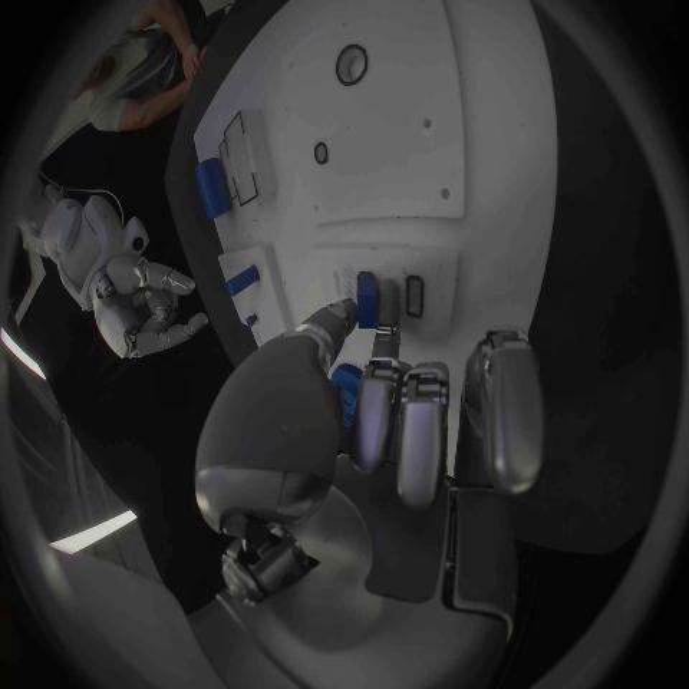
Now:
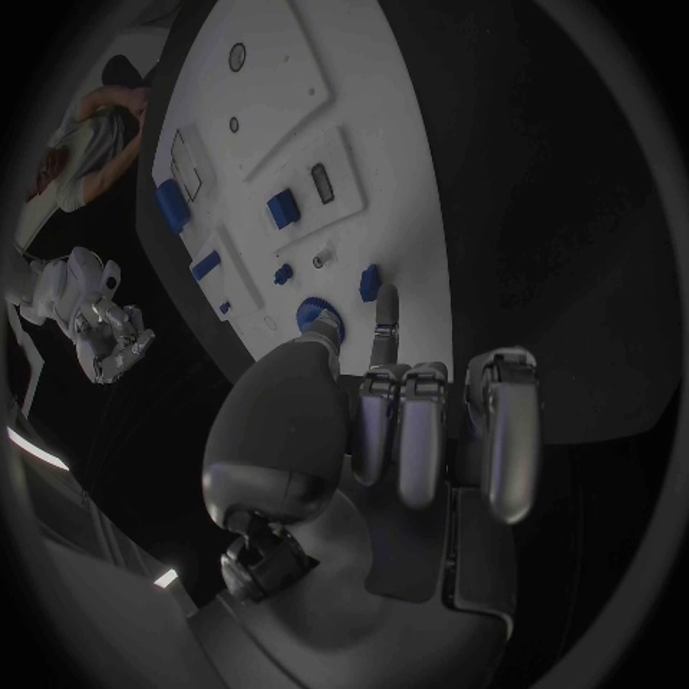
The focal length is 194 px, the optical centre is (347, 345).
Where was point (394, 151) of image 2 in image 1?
[496, 310]
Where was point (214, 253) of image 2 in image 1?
[253, 268]
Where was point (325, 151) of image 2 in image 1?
[431, 270]
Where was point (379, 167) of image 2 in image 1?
[476, 314]
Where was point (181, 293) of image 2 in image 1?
[201, 267]
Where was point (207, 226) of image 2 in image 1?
[250, 232]
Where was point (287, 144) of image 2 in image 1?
[385, 221]
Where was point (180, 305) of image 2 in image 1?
[196, 274]
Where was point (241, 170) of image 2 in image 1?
[316, 212]
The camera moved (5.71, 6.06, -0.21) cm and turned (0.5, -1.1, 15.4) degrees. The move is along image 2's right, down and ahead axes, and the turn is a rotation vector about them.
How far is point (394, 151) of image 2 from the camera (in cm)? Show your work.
Same point in image 1: (496, 310)
Lens distortion: too large to triangulate
Depth by eye ≈ 10.1 cm
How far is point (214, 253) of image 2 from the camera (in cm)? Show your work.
Same point in image 1: (253, 268)
Lens distortion: too large to triangulate
Depth by eye ≈ 21.1 cm
